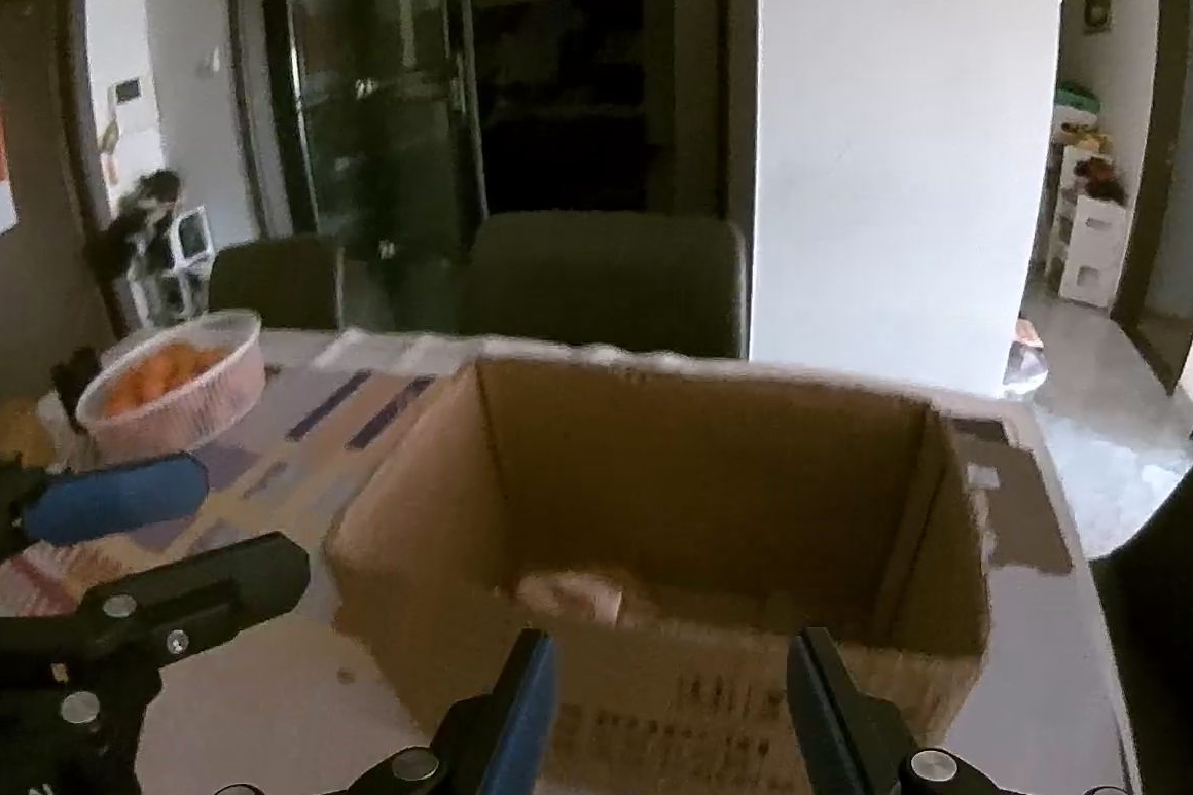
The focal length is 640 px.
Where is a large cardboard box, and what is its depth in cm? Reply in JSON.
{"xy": [757, 505], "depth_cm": 32.7}
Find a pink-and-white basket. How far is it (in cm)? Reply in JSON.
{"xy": [209, 403], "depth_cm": 52.7}
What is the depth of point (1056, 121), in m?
2.842
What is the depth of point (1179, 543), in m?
0.551
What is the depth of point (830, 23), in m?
0.979
